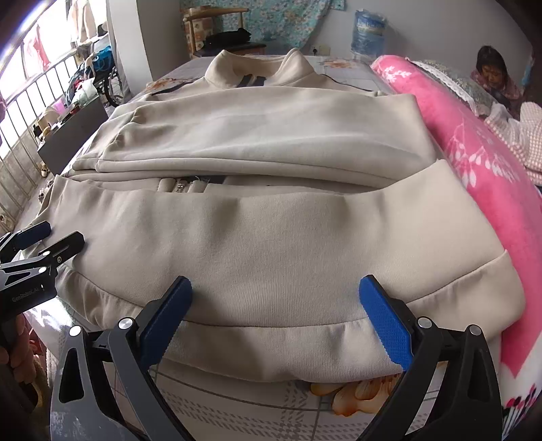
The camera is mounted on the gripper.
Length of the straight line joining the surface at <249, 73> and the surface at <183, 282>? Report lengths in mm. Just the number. 350
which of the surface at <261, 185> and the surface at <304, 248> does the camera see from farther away surface at <261, 185>
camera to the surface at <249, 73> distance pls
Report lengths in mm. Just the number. 292
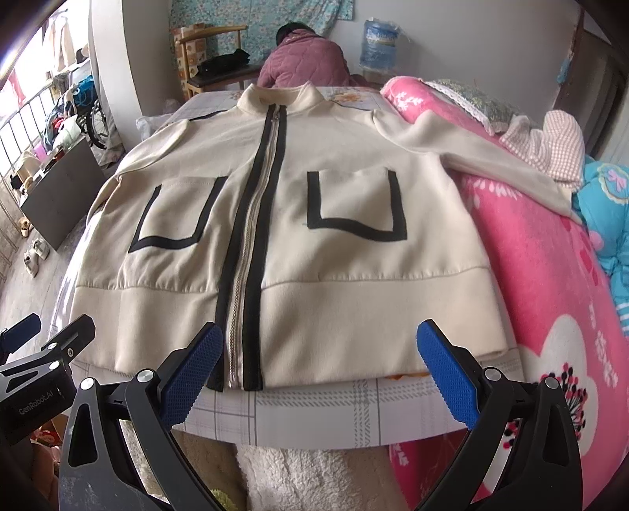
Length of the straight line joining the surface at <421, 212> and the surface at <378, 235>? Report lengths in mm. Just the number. 61
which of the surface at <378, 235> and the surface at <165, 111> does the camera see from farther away surface at <165, 111>
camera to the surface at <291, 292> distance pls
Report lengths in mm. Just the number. 191
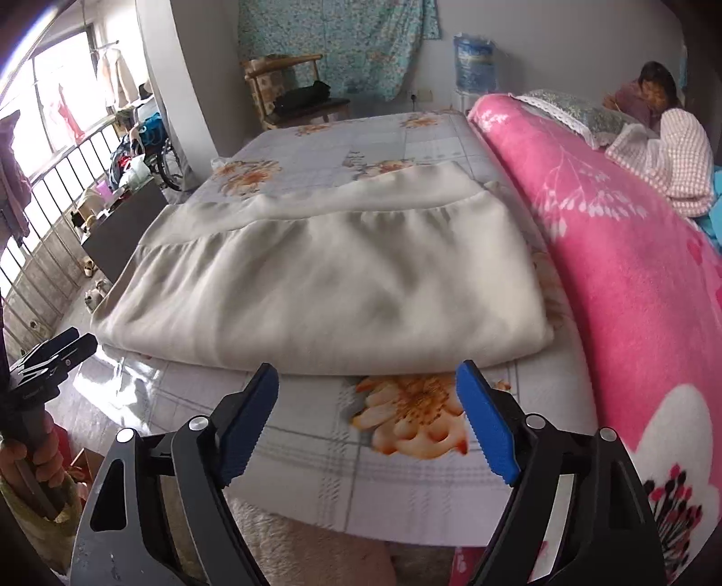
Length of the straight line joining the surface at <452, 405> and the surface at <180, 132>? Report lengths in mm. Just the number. 1971
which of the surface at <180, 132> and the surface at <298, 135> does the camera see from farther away surface at <180, 132>
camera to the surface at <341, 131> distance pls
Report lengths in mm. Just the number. 550
